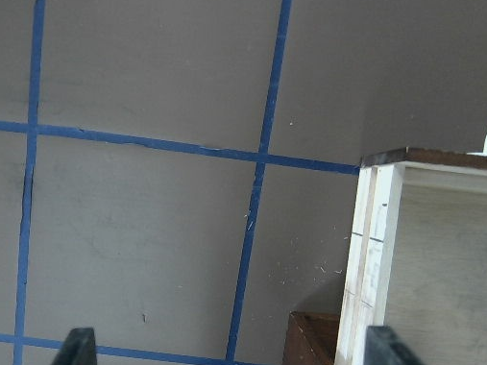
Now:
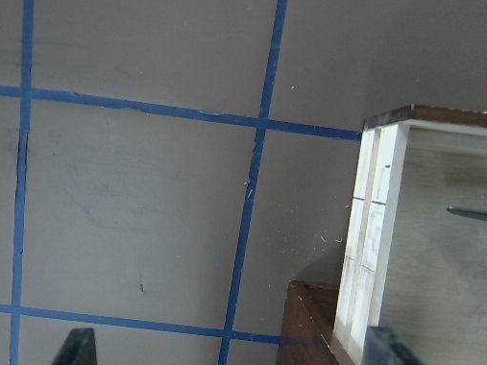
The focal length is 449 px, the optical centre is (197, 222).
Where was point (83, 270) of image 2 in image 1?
[85, 301]
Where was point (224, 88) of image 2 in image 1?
[225, 124]
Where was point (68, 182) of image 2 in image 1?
[72, 215]
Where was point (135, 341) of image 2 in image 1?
out of view
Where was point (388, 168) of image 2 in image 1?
[385, 206]
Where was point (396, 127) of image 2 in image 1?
[392, 167]
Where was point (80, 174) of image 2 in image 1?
[84, 207]
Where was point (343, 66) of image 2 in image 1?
[340, 103]
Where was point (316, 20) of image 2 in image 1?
[313, 59]
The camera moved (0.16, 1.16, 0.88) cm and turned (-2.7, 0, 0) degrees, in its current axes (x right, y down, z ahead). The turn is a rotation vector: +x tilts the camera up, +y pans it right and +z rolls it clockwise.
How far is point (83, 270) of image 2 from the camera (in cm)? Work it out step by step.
In image 1: (85, 301)
Lens distortion: small
Without the rotation = (85, 301) rotated by (2.7, 0, 0) degrees = (86, 279)
Parallax in y = 279 - 270 = 9 px, too small to triangulate
Depth ≈ 49.1 cm
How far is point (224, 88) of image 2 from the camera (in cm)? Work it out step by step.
In image 1: (225, 124)
Lens distortion: small
Without the rotation = (225, 124) rotated by (2.7, 0, 0) degrees = (225, 102)
Parallax in y = 102 - 88 = 14 px
Pixels from centre = 102 - 222 = -120 px
Depth = (focal length × move down - pixels from centre × move ahead) / parallax = (449 × 1.16 - (-120) × 0.88) / 14 = (520.84 - (-105.6)) / 14 = 626.44 / 14 = 44.7 cm
